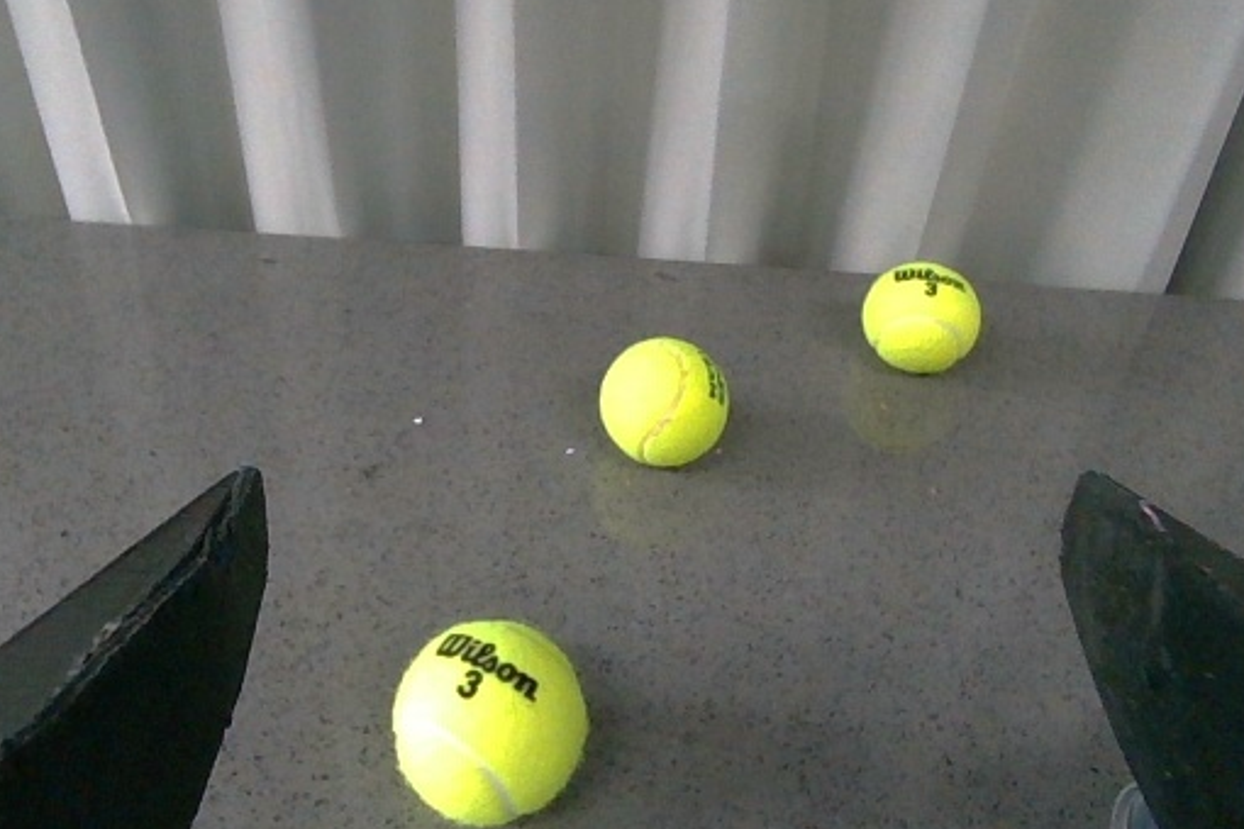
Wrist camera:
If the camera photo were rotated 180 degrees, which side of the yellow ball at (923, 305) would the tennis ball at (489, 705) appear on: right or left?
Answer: right
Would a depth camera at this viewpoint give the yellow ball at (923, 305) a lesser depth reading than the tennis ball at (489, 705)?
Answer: no
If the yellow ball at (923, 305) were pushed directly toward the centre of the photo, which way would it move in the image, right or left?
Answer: left
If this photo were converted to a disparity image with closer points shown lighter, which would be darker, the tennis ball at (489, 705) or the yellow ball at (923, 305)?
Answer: the yellow ball
